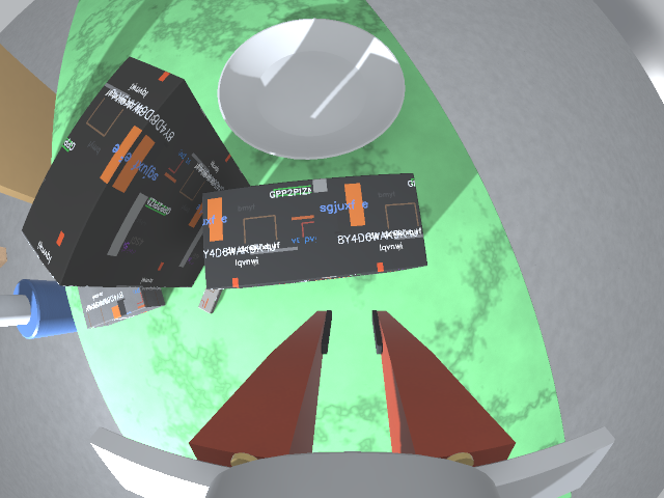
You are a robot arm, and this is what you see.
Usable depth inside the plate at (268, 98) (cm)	2.8
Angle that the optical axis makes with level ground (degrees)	83
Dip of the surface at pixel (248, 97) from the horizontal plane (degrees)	28
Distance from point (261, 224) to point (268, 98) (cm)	21.6
